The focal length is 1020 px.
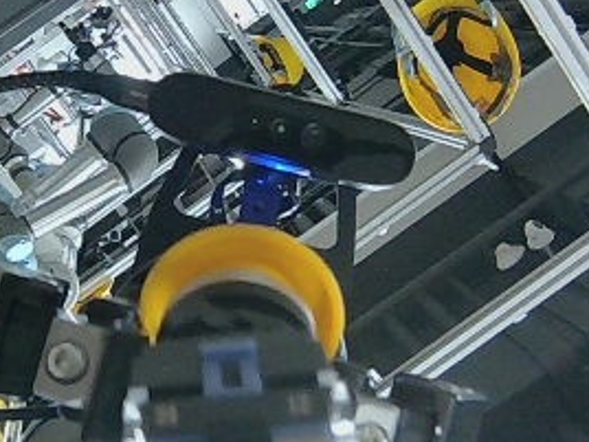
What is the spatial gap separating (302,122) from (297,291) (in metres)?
0.06

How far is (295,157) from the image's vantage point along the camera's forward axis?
31.5cm

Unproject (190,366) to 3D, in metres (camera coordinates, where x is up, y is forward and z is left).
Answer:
(-0.019, 0.132, 0.014)

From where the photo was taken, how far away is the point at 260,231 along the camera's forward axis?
0.29 metres

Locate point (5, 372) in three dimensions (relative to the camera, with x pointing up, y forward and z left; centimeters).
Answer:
(-3.4, 22.0, 6.4)

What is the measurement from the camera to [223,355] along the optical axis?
0.13 m

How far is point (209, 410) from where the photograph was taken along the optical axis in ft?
0.39

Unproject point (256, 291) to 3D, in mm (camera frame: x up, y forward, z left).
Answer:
(-19, 278, 11)

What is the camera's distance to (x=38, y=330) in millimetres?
213

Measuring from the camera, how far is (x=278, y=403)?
123 millimetres

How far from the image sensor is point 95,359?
0.18m

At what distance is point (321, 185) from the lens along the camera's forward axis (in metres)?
0.36

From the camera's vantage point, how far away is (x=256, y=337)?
136 mm
